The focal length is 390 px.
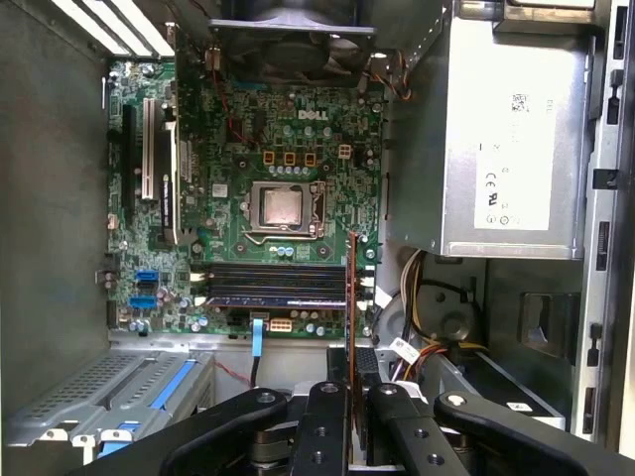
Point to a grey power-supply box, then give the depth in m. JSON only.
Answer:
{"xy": [505, 138], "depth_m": 0.214}

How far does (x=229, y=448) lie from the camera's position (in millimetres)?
96

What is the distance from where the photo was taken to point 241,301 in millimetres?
339

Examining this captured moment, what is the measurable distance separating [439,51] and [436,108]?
1.29 inches

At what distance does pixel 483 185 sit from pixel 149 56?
300 mm

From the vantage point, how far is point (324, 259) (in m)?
0.36

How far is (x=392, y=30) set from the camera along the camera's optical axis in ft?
0.84

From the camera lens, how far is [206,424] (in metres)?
0.10

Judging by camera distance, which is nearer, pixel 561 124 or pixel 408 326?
pixel 561 124

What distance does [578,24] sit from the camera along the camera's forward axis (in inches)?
7.98

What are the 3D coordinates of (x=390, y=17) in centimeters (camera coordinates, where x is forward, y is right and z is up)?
(24.0, 4.5, 13.9)

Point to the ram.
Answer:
(351, 289)

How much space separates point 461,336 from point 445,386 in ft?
0.29

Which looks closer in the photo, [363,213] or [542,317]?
[542,317]

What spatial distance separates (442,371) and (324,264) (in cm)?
13.3

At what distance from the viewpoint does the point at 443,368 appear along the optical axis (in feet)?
1.02

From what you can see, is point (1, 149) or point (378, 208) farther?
point (378, 208)

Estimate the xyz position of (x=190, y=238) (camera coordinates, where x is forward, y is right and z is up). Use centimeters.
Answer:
(32.1, -10.4, 0.3)

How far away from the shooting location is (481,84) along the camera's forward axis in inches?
8.35
